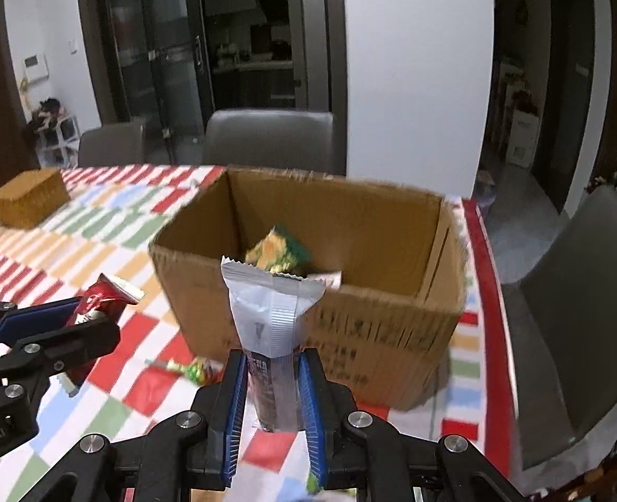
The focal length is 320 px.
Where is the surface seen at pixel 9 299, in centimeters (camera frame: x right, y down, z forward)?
(-50.3, 7.4, 36.5)

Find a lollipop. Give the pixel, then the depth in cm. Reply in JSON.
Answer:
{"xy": [197, 371], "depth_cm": 27.7}

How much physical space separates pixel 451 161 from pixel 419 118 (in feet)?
0.76

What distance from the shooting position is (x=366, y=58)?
1.11 metres

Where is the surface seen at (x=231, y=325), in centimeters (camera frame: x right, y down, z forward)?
(-6.1, 5.9, 24.6)

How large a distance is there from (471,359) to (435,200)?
0.17 metres

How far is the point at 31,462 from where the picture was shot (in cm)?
18.1

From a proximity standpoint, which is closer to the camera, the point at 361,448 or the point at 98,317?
the point at 361,448

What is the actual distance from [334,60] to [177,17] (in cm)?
89.5

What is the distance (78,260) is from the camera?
0.45 metres

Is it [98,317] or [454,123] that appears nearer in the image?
[98,317]

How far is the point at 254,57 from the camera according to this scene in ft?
10.69

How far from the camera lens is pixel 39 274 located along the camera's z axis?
42.1 centimetres

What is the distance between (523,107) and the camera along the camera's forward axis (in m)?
2.58

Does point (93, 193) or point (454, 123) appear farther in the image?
point (454, 123)

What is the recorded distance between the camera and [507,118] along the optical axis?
2.80 meters

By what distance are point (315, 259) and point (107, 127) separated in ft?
3.01

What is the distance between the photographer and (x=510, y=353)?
30.7 centimetres
